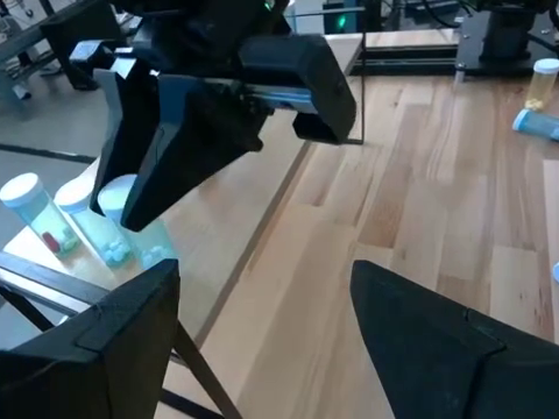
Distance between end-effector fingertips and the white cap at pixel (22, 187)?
Roughly 20.7 centimetres.

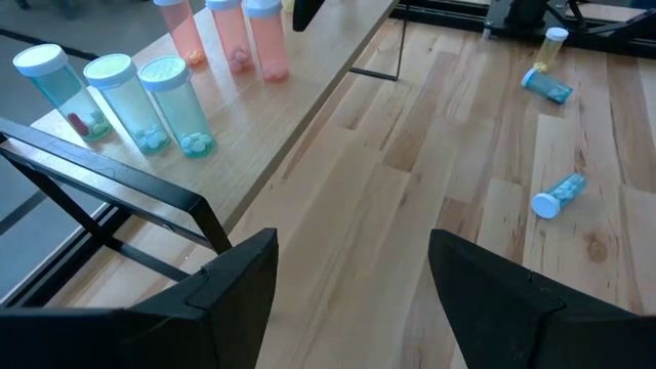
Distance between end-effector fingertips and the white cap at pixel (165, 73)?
Roughly 15.9 centimetres.

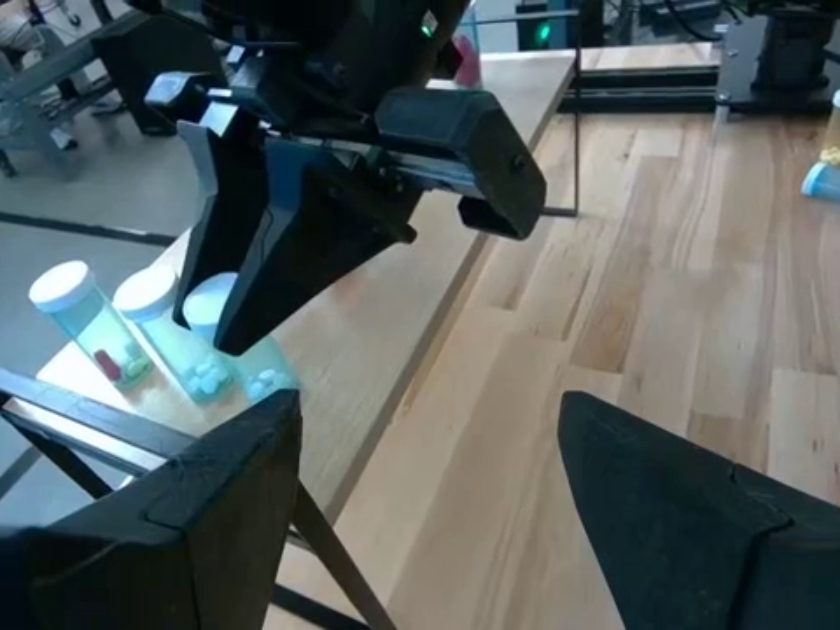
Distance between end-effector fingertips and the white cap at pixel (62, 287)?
Roughly 20.5 centimetres.

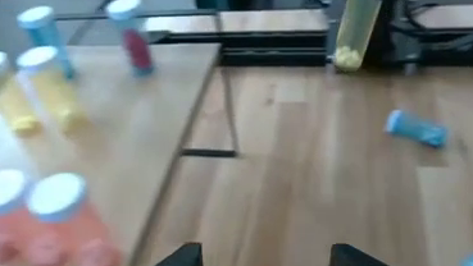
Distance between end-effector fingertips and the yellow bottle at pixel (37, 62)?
Roughly 25.9 centimetres.

